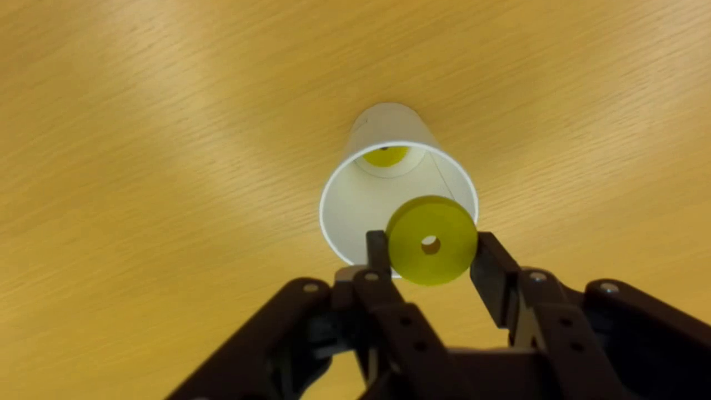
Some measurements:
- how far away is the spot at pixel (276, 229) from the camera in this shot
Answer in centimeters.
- 36.6 centimeters
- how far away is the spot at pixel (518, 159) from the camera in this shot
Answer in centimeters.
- 32.5 centimeters
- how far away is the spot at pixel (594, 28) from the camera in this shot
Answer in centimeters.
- 27.2 centimeters
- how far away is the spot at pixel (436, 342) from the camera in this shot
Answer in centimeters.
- 9.0 centimeters
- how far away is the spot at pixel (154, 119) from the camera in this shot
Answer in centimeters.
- 31.1 centimeters
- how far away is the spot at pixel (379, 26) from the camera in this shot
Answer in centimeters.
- 27.4 centimeters
